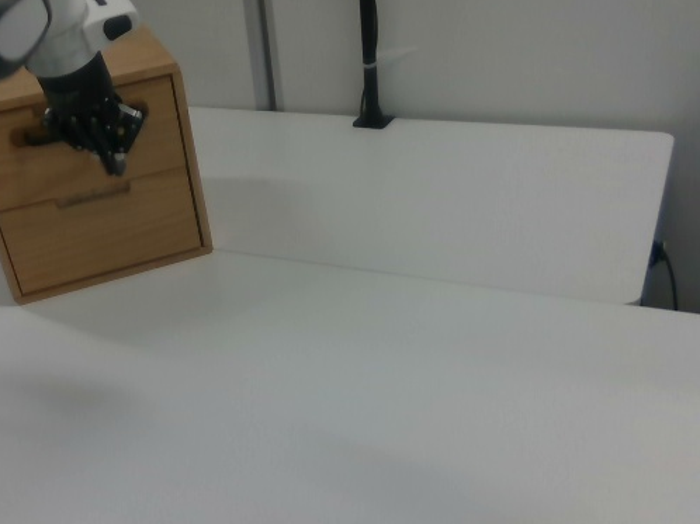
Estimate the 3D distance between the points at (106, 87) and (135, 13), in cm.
8.8
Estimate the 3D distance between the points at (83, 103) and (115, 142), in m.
0.092
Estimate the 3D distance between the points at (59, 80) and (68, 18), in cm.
7.6
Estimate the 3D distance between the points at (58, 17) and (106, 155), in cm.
22.0
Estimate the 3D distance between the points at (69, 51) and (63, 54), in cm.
0.6
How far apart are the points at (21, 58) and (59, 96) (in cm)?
13.0
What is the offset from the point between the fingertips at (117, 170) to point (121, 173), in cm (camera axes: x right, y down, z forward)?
0.7, 0.5, -1.0
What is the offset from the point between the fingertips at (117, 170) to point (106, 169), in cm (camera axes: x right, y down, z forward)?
-1.2, 0.0, -1.3
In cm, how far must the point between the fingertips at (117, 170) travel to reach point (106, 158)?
2.9
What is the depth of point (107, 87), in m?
0.937
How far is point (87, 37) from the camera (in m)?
0.872
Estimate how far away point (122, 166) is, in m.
1.039
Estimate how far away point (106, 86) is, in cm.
93.5
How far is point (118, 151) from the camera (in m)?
1.017
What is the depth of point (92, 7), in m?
0.883
